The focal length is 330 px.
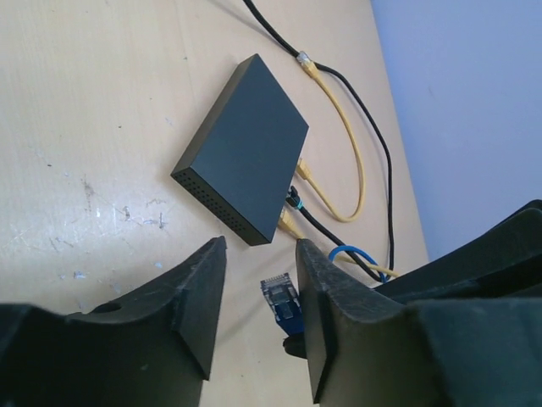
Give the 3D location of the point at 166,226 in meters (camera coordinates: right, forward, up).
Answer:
(-0.077, 0.237, -0.013)

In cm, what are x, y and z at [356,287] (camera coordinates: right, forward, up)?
(2.2, 8.9, -2.1)

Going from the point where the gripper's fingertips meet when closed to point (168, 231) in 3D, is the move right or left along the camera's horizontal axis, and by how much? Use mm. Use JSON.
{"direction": "left", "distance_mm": 70}

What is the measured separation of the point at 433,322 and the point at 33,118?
8.70 inches

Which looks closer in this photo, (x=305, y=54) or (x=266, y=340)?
(x=266, y=340)

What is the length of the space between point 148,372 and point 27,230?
155 millimetres

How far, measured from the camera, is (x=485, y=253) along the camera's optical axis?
0.139 meters

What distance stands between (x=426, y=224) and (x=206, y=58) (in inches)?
25.56

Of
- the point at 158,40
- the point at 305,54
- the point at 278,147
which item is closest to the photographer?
the point at 158,40

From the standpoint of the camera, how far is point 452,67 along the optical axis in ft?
2.288

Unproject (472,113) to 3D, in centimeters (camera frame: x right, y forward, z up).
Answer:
(41.5, 68.6, 19.8)

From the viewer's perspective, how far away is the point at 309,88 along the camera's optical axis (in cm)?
44.5

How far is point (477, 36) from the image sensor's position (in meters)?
0.665

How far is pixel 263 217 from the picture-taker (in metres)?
0.284

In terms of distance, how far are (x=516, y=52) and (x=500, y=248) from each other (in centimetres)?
69.5

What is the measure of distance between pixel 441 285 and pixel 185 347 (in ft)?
0.372

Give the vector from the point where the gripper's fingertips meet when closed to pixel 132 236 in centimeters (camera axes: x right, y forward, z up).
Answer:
(-8.6, 6.6, -0.3)

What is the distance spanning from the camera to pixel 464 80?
68.7cm

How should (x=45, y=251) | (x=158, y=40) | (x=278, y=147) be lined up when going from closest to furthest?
(x=45, y=251) < (x=158, y=40) < (x=278, y=147)

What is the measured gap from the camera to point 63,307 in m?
0.178

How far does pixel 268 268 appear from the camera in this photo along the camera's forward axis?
1.036 ft

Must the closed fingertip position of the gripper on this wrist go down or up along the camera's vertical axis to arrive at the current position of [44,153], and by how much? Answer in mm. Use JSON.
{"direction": "up", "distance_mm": 47}

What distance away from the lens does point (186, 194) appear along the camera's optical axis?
0.256 metres

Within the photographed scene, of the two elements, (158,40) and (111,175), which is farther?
(158,40)

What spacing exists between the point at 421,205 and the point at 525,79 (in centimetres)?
31.1

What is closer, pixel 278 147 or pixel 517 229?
pixel 517 229

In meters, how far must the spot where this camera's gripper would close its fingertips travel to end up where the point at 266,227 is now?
0.134
